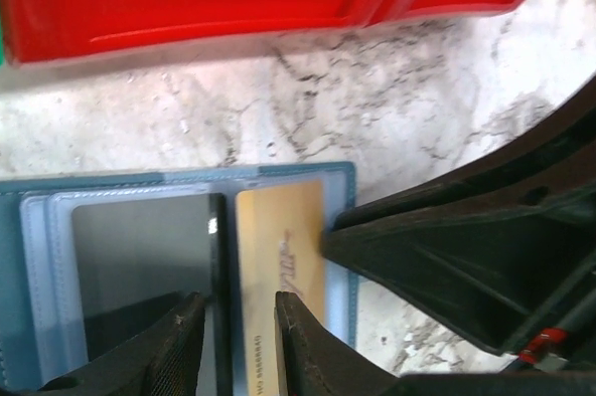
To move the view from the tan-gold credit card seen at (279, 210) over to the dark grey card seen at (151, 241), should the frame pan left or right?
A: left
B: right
A
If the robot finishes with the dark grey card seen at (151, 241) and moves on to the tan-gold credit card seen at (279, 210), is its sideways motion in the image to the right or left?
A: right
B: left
A
